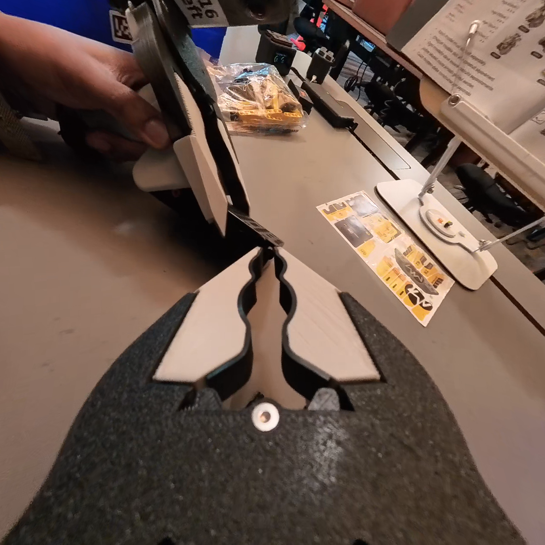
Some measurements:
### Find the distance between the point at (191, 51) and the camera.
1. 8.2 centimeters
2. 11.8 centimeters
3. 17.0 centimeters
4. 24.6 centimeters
3. 17.0 centimeters

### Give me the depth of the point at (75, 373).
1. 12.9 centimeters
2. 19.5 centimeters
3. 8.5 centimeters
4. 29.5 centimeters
1. 12.9 centimeters

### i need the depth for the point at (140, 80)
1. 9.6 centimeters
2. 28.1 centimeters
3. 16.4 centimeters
3. 16.4 centimeters

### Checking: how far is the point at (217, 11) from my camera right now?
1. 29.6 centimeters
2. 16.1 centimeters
2. 16.1 centimeters

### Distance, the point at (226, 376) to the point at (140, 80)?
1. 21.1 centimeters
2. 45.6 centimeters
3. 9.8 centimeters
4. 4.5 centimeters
1. 21.1 centimeters

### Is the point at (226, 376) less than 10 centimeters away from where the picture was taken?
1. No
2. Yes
2. Yes

